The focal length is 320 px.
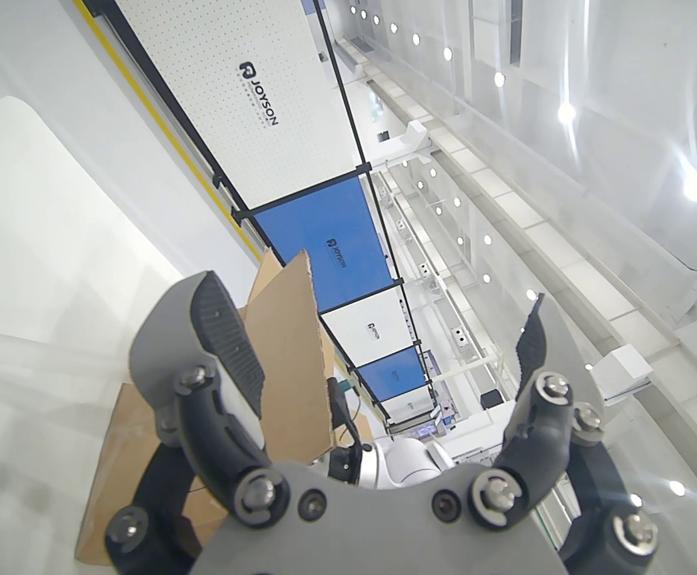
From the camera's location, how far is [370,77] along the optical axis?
8.49 meters

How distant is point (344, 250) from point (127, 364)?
280.2cm

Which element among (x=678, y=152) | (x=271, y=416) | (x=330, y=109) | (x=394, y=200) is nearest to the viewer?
(x=271, y=416)

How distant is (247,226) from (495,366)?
600.3cm

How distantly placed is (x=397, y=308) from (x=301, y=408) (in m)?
3.72

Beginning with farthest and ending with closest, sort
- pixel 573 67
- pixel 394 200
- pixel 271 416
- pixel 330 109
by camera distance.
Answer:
pixel 394 200
pixel 573 67
pixel 330 109
pixel 271 416

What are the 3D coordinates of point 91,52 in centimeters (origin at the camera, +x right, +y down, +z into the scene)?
(-128.5, -116.7, 157.0)

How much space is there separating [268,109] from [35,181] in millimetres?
2119

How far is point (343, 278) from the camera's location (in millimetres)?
3435

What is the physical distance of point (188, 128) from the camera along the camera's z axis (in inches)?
86.01

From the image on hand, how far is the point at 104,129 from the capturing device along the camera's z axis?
59.84 inches

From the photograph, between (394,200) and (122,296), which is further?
(394,200)

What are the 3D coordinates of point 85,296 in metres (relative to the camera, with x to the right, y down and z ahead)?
(-0.316, 0.011, 0.399)

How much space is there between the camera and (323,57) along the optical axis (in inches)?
79.32

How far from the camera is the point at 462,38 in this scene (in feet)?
18.60

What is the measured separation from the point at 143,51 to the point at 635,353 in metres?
6.10

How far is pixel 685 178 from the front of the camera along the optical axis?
3244 mm

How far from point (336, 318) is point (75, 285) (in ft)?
11.49

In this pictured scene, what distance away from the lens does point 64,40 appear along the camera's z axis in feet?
4.62

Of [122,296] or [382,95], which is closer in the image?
[122,296]

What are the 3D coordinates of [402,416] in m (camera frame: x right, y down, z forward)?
(1.036, 2.457, 5.986)

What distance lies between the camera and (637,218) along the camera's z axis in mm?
4018

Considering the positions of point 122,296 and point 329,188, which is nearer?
point 122,296
